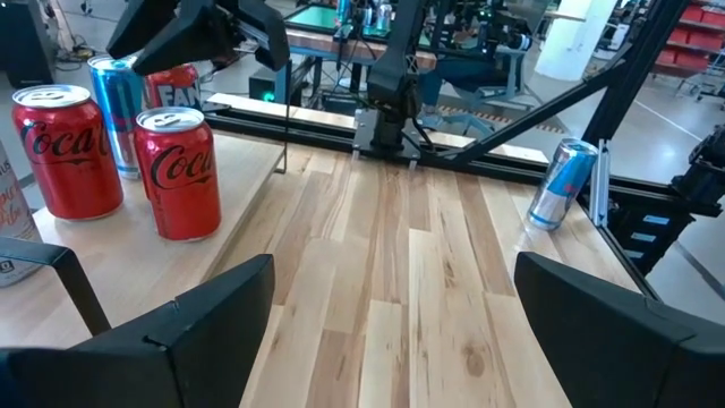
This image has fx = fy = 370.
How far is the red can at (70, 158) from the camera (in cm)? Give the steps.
Actual size ≈ 12.7 cm
Opposite edges: (46, 85), (90, 217)
Apparent size = √((90 − 46)² + (217 − 85)²) = 139 px
Depth = focal length × actual size / apparent size = 370 × 12.7 / 139 = 33.8 cm
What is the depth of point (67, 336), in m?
0.27
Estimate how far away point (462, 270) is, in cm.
46.9
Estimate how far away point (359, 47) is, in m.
1.59
